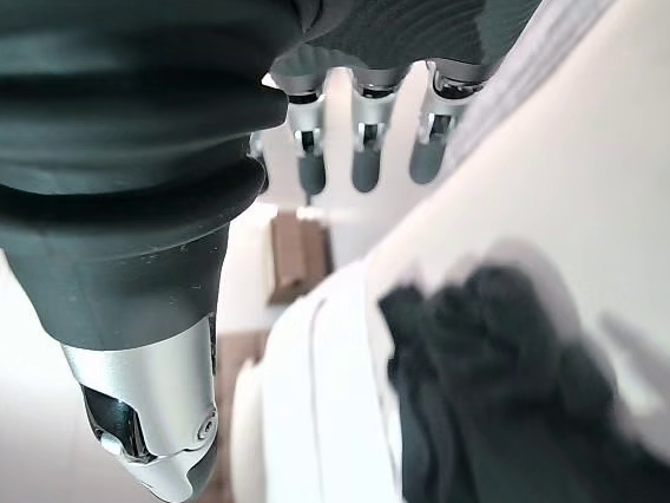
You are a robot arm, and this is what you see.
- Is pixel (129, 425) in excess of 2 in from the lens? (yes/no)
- yes
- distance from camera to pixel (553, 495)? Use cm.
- 28.0 cm
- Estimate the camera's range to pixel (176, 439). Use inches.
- 2.8 in
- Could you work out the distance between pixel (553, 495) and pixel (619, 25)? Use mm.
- 428 mm
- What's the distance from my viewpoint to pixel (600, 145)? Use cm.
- 35.3 cm
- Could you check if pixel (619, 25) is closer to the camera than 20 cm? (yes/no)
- no
